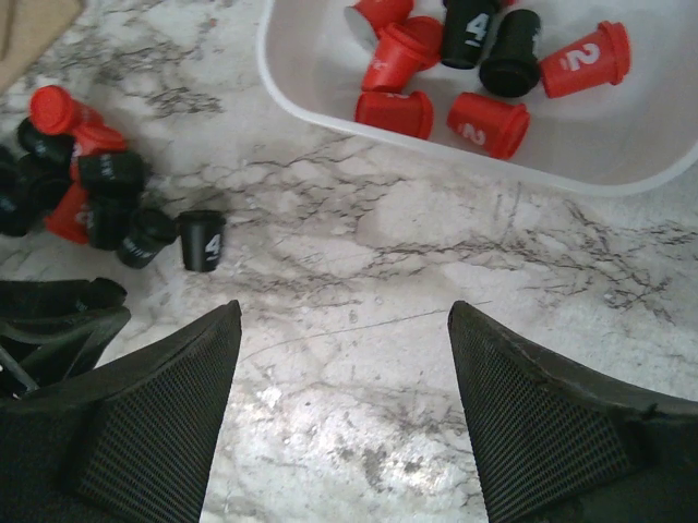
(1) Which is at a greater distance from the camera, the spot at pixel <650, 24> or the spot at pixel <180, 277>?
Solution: spot at pixel <180, 277>
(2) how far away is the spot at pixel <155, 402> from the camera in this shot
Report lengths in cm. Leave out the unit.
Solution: 8.5
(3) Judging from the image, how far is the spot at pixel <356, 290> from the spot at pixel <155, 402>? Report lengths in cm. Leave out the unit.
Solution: 22.4
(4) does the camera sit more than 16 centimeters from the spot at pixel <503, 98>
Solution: Yes
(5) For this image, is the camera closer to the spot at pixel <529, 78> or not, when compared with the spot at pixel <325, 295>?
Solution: Yes
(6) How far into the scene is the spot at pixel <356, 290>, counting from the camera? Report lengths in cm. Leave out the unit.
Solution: 30.4
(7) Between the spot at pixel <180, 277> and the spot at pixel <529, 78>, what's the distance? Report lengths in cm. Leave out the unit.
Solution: 28.1
